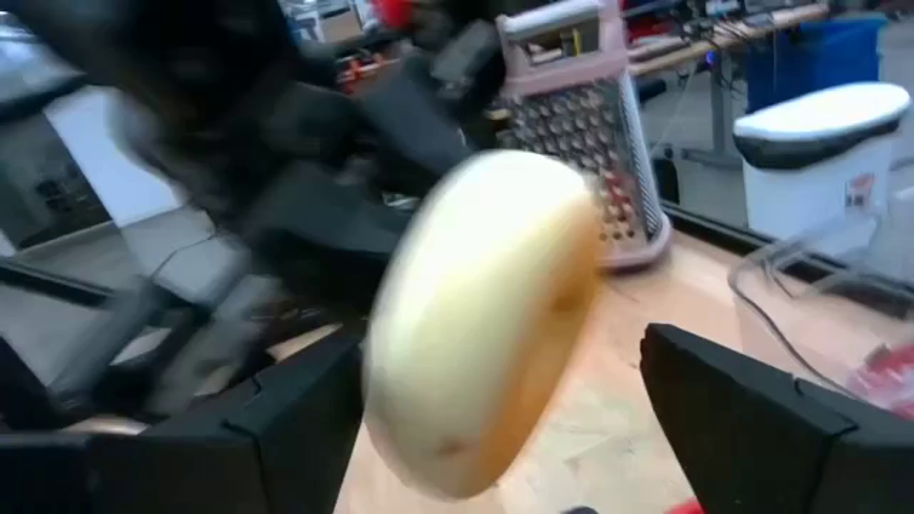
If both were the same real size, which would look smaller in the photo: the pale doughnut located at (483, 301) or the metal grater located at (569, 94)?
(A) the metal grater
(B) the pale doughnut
(A)
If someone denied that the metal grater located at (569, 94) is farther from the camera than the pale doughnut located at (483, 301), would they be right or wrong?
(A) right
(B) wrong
(B)
